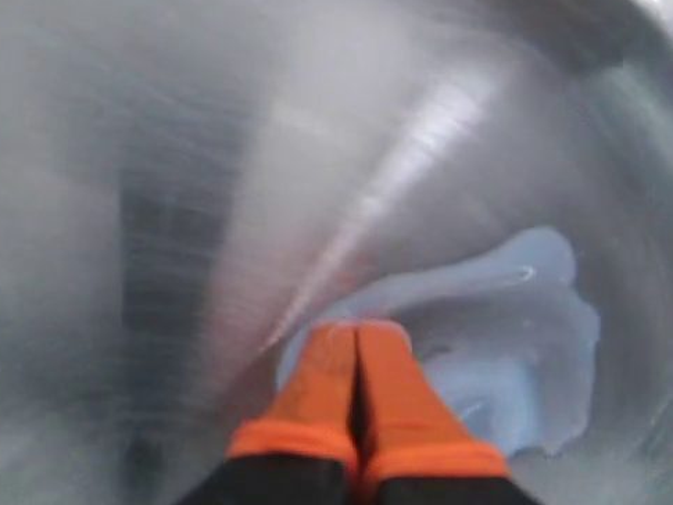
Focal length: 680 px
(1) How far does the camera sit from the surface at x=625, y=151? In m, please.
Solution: 0.12
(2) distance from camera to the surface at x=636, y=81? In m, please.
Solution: 0.12
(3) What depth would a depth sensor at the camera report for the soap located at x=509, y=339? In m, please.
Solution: 0.13
